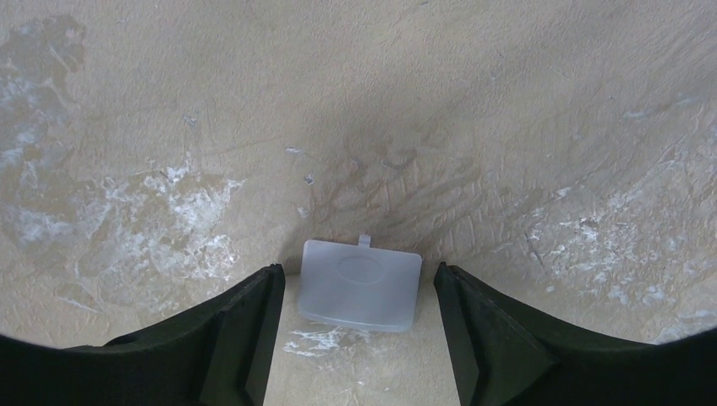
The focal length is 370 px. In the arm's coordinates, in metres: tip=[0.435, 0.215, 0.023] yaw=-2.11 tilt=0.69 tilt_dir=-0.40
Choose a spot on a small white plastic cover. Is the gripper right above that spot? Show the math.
Small white plastic cover: pixel (359, 278)
Spot straight below the gripper: (360, 272)
Offset right in the image ≈ 0.000 m
Offset up in the image ≈ -0.002 m
Image right, in the arm's axes = (cos(yaw), sin(yaw)) = (cos(-2.11), sin(-2.11)) = (-0.513, -0.858)
Image up, in the arm's axes = (-sin(yaw), cos(yaw)) = (0.858, -0.513)
Move = offset right × image right + offset up × image up = 0.000 × (-0.513, -0.858) + (-0.002) × (0.858, -0.513) = (-0.002, 0.001) m
New position = tip + move = (0.435, 0.215) + (-0.002, 0.001) = (0.433, 0.216) m
Distance to move = √((-0.002)² + 0.001²) = 0.002 m
Lined up (within 0.02 m)? 0.002 < 0.02, so yes
